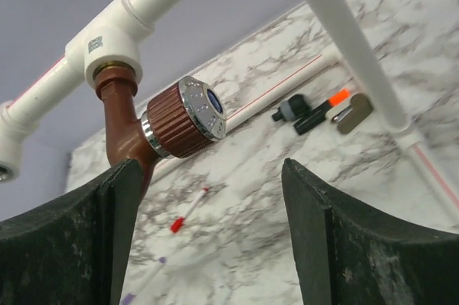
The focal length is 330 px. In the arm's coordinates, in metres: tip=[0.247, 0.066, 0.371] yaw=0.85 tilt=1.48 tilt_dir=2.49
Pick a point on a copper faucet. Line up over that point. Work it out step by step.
Copper faucet: at (178, 127)
Spot straight below the gripper: (408, 273)
Offset right in the image ≈ -0.010 m
Offset up in the image ≈ 0.019 m
Image right, in the arm's axes = (cos(yaw), sin(yaw)) = (cos(0.85), sin(0.85)) = (0.660, 0.751)
Image up, in the arm's axes = (-sin(yaw), cos(yaw)) = (-0.751, 0.660)
Move = offset right × image right + offset up × image up = -0.010 × (0.660, 0.751) + 0.019 × (-0.751, 0.660) = (-0.021, 0.005) m
Goal = tip + move = (0.247, 0.066) + (-0.021, 0.005) = (0.226, 0.071) m
Length of the move = √((-0.021)² + 0.005²) = 0.022 m
Lined up before the move (within 0.02 m)? 0.022 ≥ 0.02, so no
